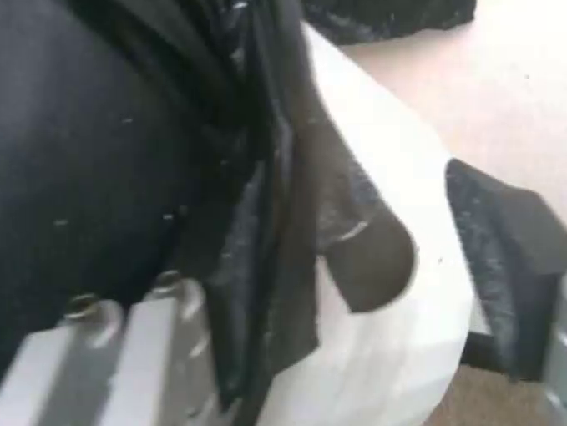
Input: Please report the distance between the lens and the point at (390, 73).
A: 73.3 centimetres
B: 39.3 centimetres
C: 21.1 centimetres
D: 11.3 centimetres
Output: B: 39.3 centimetres
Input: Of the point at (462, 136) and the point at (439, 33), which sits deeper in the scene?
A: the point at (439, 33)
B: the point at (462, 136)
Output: B: the point at (462, 136)
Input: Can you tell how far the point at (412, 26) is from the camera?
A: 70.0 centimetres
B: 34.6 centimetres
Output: B: 34.6 centimetres
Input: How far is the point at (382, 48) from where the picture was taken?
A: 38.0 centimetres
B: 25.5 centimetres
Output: A: 38.0 centimetres
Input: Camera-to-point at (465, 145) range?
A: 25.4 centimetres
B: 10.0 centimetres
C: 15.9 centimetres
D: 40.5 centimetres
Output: D: 40.5 centimetres
